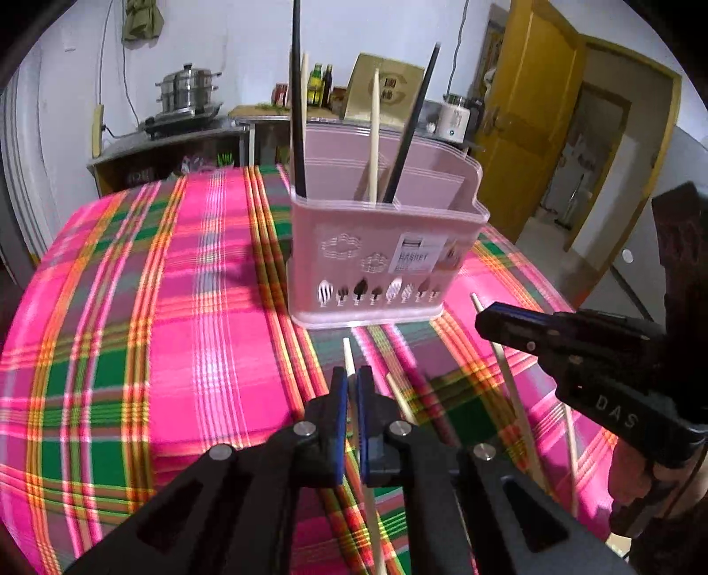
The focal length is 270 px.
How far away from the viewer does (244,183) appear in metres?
0.403

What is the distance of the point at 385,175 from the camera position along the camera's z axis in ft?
0.610

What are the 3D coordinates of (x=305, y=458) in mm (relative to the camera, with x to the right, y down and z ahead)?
(-13, 46, 71)

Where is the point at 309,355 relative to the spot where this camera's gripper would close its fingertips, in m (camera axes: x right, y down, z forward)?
(-0.030, 0.005, 0.074)

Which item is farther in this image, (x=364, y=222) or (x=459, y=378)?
(x=459, y=378)

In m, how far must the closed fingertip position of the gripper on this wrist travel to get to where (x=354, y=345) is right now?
0.087

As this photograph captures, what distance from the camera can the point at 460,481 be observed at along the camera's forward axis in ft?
0.204

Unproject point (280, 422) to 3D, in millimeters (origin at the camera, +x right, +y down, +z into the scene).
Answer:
(-46, 79, 166)

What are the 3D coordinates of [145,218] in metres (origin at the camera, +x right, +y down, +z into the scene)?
(-0.301, -0.125, 0.302)

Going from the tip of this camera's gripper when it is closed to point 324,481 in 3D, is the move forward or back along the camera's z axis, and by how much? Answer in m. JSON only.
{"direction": "back", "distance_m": 0.064}

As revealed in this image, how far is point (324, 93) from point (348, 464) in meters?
1.519

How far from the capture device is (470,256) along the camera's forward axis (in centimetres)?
34.3

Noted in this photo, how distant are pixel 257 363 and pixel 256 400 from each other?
30 mm

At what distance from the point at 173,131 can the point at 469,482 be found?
123.9 cm

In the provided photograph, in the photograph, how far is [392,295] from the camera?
0.224 m

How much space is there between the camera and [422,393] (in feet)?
0.642

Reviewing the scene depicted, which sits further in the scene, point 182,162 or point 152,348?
point 182,162

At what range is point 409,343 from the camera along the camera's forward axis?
0.228 m

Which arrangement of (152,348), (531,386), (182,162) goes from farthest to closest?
(182,162) → (531,386) → (152,348)

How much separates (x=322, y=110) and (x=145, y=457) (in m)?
1.360

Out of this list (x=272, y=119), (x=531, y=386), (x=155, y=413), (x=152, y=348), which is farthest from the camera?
(x=272, y=119)

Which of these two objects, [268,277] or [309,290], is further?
[268,277]

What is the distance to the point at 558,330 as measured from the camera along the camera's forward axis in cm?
10.8

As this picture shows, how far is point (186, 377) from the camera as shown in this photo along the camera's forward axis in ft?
0.562

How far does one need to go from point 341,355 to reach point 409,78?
115.7 centimetres

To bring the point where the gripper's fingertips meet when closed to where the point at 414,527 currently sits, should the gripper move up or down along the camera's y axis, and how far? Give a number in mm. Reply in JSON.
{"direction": "down", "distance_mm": 16}

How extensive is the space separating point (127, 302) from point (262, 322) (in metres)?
0.148
